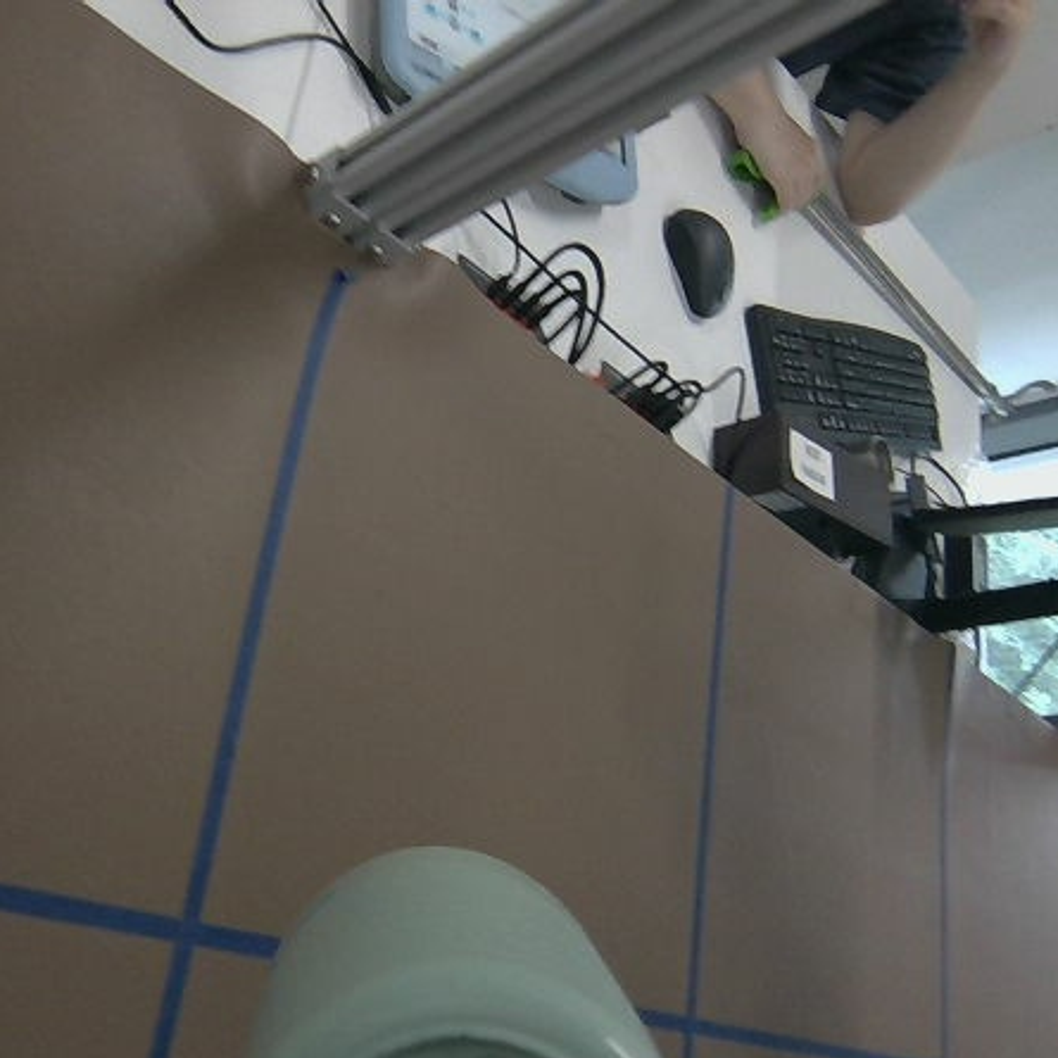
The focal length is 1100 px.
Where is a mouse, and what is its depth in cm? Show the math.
Position in the image: (697, 243)
Opposite edges: (686, 211), (722, 309)
Size in the image = sqrt((722 - 686)^2 + (309 - 211)^2) = 104 px
Physical size ≈ 10.0 cm
Distance = focal length * physical size / size in the image = 1100 * 10.0 / 104 = 105.8 cm
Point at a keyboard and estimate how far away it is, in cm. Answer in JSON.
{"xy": [852, 381], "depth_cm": 124.3}
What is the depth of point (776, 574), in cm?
86.6
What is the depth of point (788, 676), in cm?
85.6
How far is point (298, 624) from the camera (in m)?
0.541
